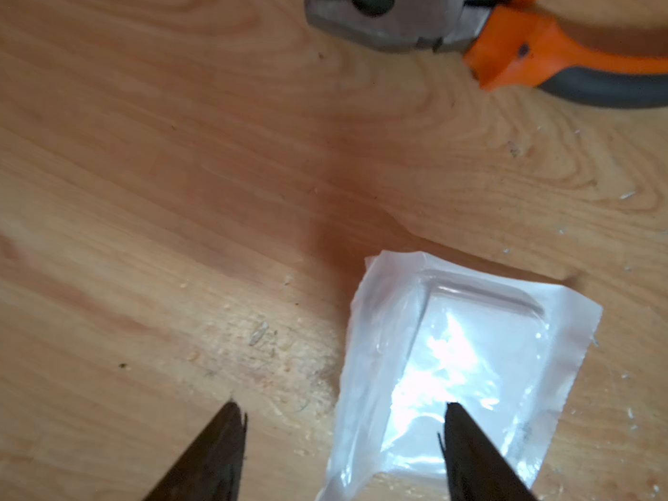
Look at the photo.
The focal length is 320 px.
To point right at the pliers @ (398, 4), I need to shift 1.7 cm right and 10.4 cm up.
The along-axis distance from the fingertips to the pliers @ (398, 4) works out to 5.9 cm.
